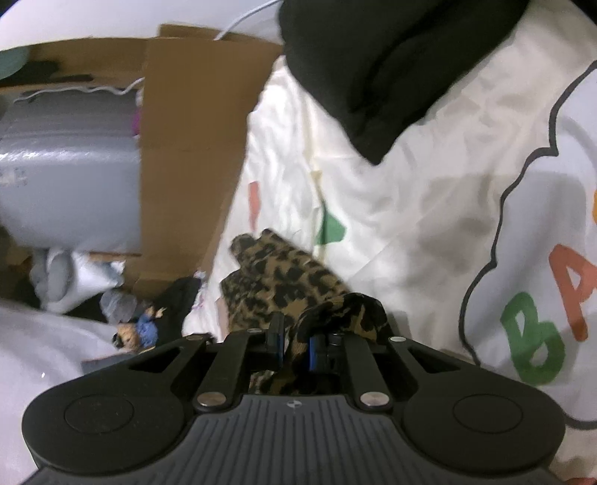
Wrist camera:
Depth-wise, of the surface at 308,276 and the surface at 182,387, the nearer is the surface at 182,387.
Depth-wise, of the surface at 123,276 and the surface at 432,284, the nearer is the surface at 432,284.
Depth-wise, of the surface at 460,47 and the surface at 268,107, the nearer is the surface at 460,47.
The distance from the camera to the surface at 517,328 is 9.5 centimetres.
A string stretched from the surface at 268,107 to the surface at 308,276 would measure 27.1 centimetres.
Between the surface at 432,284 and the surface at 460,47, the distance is 13.8 centimetres.
